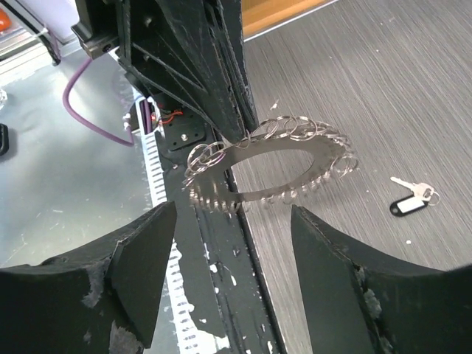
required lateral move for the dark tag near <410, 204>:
right
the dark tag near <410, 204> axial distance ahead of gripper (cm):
12.9
